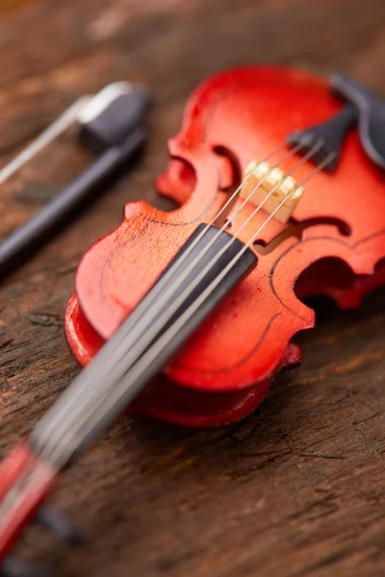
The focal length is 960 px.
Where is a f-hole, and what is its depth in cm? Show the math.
Location: (298, 232)
Edge pixels: (253, 245), (345, 222)
Apparent size = sqrt((345 - 253)**2 + (245 - 222)**2) = 95 px
Physical size ~ 1.1 cm
Distance = focal length * physical size / apparent size = 960 * 1.1 / 95 = 11.1 cm
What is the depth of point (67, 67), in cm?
14.6
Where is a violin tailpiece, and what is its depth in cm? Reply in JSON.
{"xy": [325, 137], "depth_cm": 12.5}
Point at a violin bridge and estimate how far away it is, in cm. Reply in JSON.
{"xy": [270, 189], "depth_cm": 11.3}
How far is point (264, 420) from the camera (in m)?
0.11
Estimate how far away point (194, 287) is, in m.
0.10
